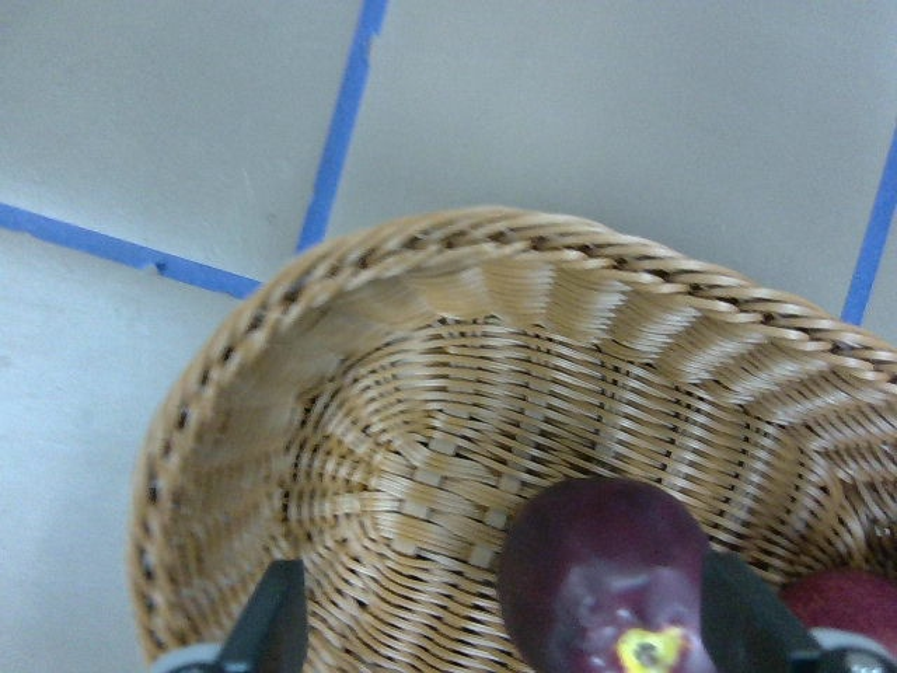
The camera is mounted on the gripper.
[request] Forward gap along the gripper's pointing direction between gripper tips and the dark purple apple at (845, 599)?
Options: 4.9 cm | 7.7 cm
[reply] 7.7 cm
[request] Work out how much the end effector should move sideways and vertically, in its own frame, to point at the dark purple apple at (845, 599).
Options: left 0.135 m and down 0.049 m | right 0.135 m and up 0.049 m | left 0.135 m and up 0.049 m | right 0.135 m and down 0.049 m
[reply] right 0.135 m and down 0.049 m
